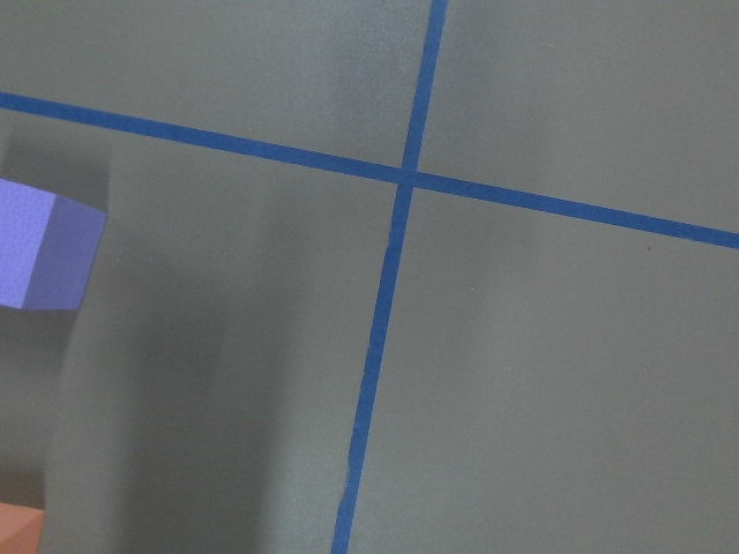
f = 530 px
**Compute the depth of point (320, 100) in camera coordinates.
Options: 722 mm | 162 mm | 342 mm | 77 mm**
342 mm

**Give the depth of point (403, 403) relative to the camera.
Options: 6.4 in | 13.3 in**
13.3 in

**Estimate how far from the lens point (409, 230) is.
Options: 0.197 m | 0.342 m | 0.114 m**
0.342 m

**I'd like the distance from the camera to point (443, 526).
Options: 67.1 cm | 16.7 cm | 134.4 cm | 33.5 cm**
33.5 cm

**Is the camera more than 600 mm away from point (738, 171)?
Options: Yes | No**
No

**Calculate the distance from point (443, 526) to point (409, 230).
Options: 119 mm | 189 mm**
189 mm

